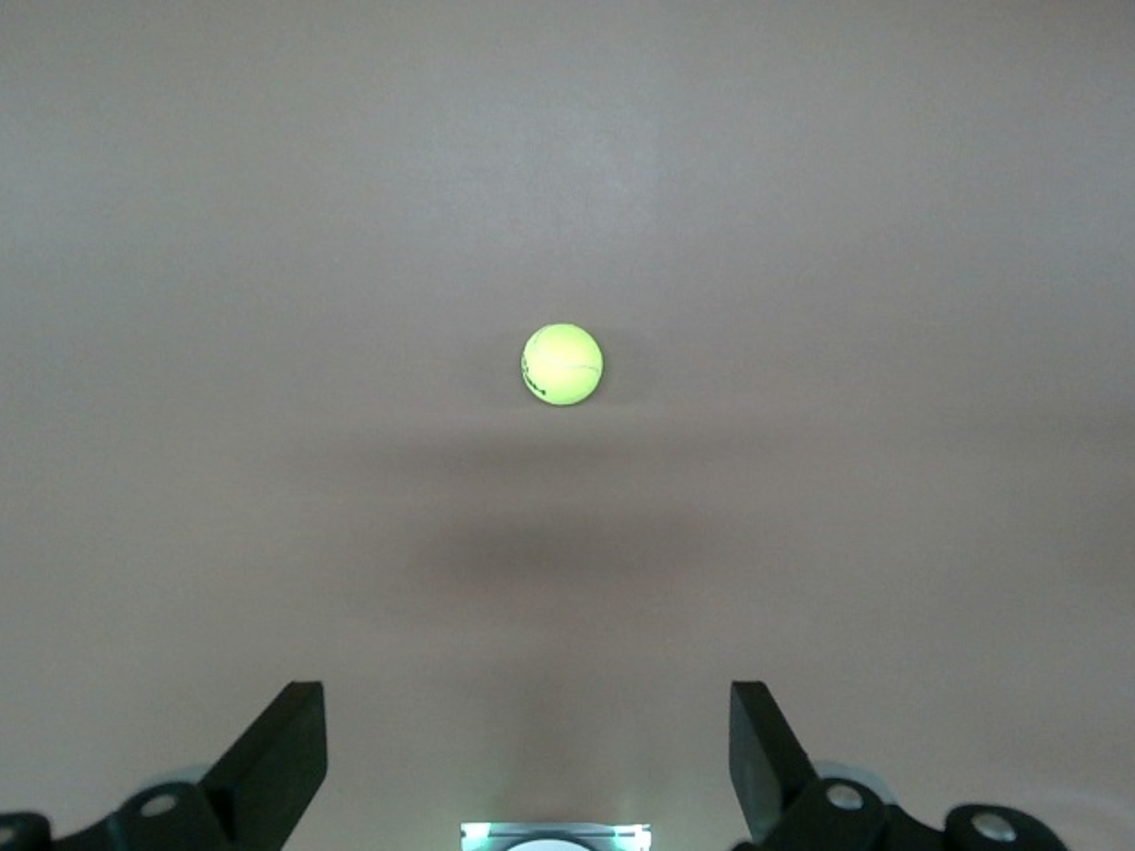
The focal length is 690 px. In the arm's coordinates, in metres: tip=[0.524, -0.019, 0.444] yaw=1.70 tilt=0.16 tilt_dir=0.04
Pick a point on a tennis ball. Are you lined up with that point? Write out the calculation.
Tennis ball: pixel (561, 362)
Spot straight below the gripper: (566, 388)
Offset right in the image ≈ -0.003 m
Offset up in the image ≈ 0.023 m
Image right, in the arm's axes = (cos(yaw), sin(yaw)) = (cos(1.70), sin(1.70)) = (-0.129, 0.992)
Image up, in the arm's axes = (-sin(yaw), cos(yaw)) = (-0.992, -0.129)
Move = offset right × image right + offset up × image up = -0.003 × (-0.129, 0.992) + 0.023 × (-0.992, -0.129) = (-0.022, -0.006) m
Target = tip + move = (0.524, -0.019) + (-0.022, -0.006) = (0.502, -0.025) m
Length of the move = √((-0.022)² + (-0.006)²) = 0.023 m
Lined up (within 0.02 m)? 0.023 ≥ 0.02, so no
